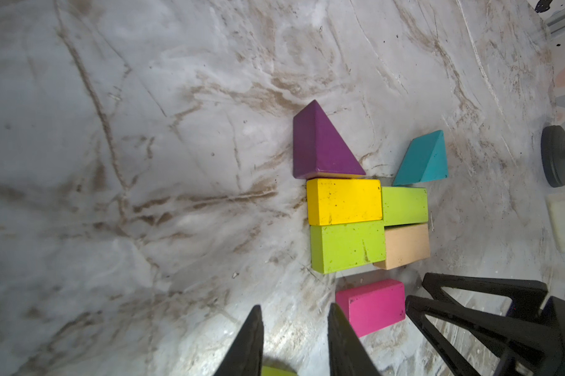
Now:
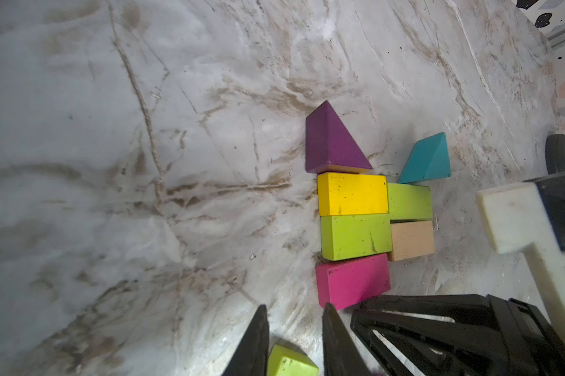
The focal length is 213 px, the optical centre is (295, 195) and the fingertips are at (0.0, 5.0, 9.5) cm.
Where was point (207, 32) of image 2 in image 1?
[175, 20]
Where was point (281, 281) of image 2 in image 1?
[267, 298]
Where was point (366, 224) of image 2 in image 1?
[358, 233]
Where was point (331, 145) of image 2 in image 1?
[320, 151]
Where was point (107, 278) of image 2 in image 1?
[64, 311]
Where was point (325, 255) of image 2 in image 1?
[315, 267]
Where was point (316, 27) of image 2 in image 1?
[304, 13]
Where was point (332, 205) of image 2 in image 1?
[322, 214]
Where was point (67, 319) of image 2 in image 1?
[17, 362]
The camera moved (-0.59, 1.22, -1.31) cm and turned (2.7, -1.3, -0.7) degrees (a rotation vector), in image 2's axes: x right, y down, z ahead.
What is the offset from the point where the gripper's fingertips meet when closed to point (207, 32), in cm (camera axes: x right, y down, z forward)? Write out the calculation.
In image 1: (175, 20)
Lens distortion: small
Without the rotation = (175, 20) rotated by (-2.7, 1.3, 0.7) degrees = (187, 37)
Parallax in x = 187 - 207 = -20 px
Pixels from centre = 187 - 295 = -108 px
Depth = (focal length * move right - pixels from centre * move ahead) / parallax = (213 * (-0.59) - (-108) * (-1.31)) / (-20) = (-125.67 - 141.48) / (-20) = -267.15 / (-20) = 13.4 cm
Right of the camera: about -5.5 cm
Down from the camera: about -9.7 cm
From the fingertips = (right, down, depth) - fingertips = (-5.5, -9.7, 13.4) - (0.0, 5.0, 9.5) = (-5.5, -14.7, 3.9) cm
Would closing now pinch that exact spot? no
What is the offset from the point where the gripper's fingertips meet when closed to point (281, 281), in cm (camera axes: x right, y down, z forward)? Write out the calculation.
In image 1: (267, 298)
Lens distortion: small
Without the rotation = (267, 298) rotated by (-2.7, 1.3, 0.7) degrees = (270, 310)
Parallax in y = 310 - 281 = 29 px
Pixels from centre = 310 - 195 = 115 px
Depth = (focal length * move down - pixels from centre * move ahead) / parallax = (213 * 1.22 - 115 * (-1.31)) / 29 = (259.86 - (-150.65)) / 29 = 410.51 / 29 = 14.2 cm
Right of the camera: about -1.0 cm
Down from the camera: about 5.4 cm
From the fingertips = (right, down, depth) - fingertips = (-1.0, 5.4, 14.2) - (0.0, 5.0, 9.5) = (-1.0, 0.4, 4.7) cm
Would closing now pinch that exact spot? no
